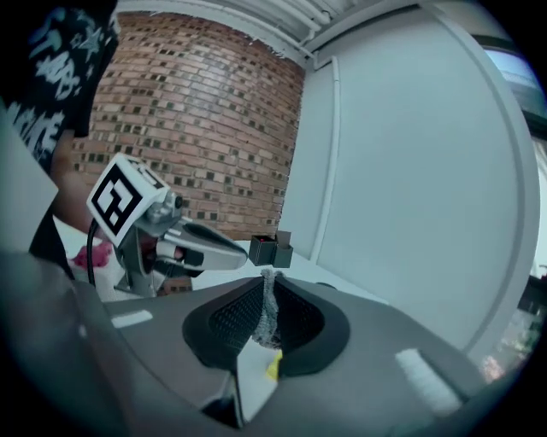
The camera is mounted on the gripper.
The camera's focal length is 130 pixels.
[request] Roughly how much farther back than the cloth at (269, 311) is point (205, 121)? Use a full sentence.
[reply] The additional distance from the camera to point (205, 121), beyond the cloth at (269, 311), is 0.504 metres.
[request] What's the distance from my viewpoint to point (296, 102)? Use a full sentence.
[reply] The camera's distance to point (296, 102) comes out to 0.865 metres.
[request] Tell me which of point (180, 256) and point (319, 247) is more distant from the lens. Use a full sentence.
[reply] Comparing point (319, 247) and point (180, 256), the more distant object is point (319, 247).
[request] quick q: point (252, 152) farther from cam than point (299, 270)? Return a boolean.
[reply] true
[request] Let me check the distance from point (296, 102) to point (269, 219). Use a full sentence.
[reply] The real-world distance between point (296, 102) and point (269, 219) is approximately 1.014 metres.
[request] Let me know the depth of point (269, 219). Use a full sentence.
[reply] The camera depth at point (269, 219) is 0.970 metres.
